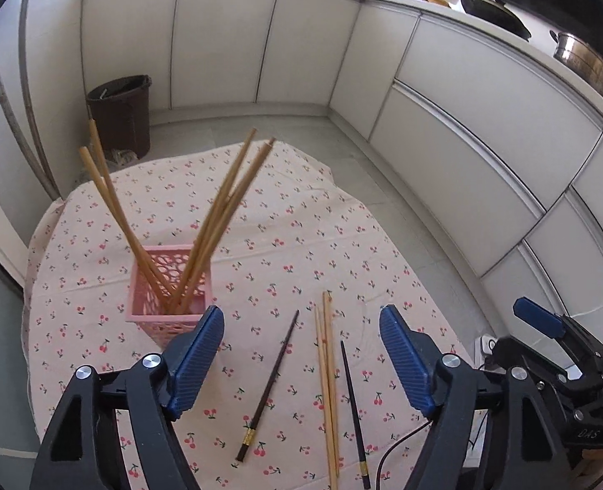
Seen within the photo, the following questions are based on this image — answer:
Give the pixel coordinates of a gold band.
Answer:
(249, 436)

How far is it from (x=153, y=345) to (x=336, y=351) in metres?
0.22

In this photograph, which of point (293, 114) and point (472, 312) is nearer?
point (472, 312)

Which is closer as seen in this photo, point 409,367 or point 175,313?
point 409,367

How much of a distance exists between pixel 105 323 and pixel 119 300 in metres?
0.04

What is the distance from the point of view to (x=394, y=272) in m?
0.40

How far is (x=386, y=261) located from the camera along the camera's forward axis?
407 mm

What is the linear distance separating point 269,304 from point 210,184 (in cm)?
23.7

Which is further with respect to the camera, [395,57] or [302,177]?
[395,57]

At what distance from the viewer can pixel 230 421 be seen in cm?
22.1

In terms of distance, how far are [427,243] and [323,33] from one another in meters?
1.03

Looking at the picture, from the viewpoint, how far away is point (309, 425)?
235 mm

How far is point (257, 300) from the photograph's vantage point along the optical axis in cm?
32.0

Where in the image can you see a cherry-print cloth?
(303, 238)

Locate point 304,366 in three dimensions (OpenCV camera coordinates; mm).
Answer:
(4, 142, 279)

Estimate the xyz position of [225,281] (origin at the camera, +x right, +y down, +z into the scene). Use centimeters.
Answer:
(-10.0, 4.8, 32.5)

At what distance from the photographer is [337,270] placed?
37.5 centimetres

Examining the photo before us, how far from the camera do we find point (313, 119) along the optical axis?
126.7cm

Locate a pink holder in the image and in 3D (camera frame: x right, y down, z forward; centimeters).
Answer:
(165, 301), at (-13.9, 5.7, 23.3)

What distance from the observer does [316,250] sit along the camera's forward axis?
1.278 feet
